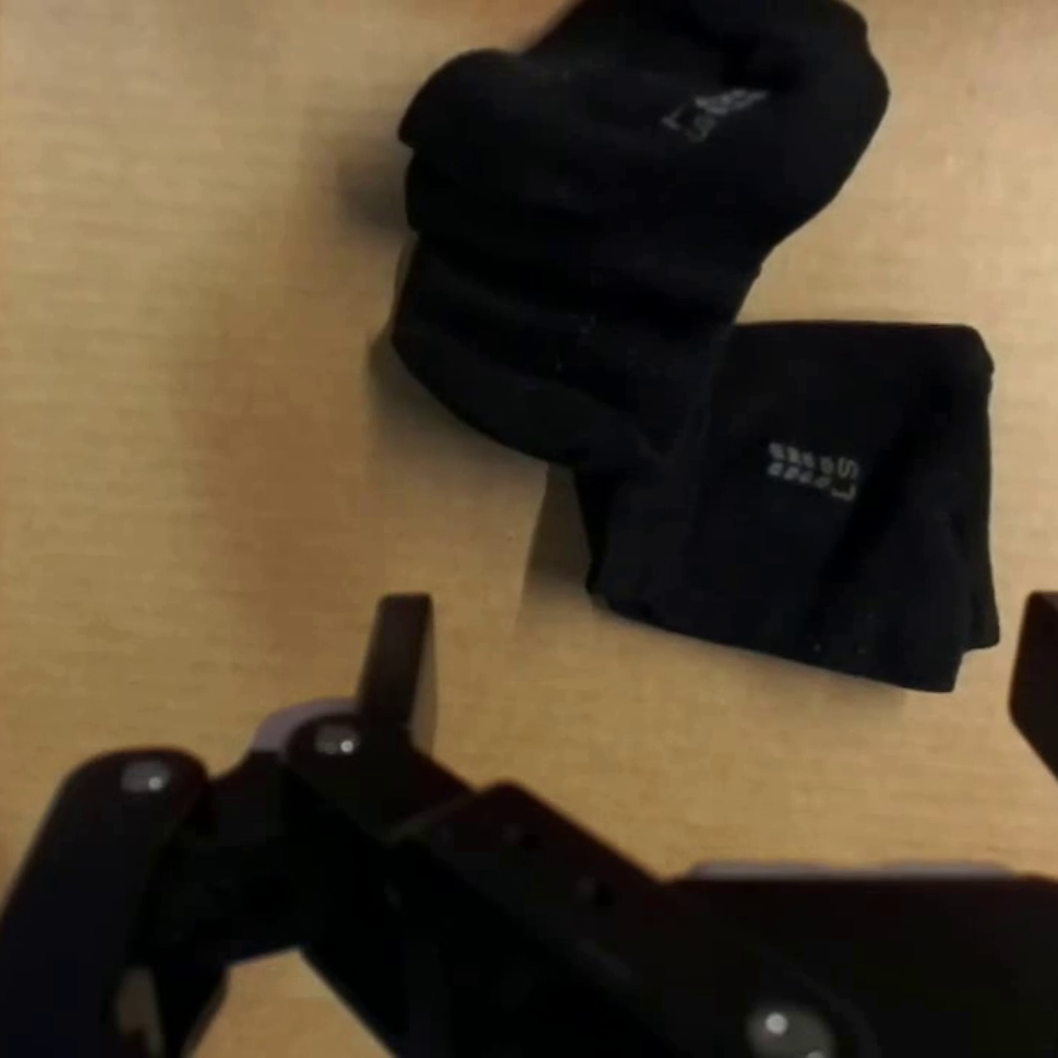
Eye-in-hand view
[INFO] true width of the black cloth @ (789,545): 0.099 meters
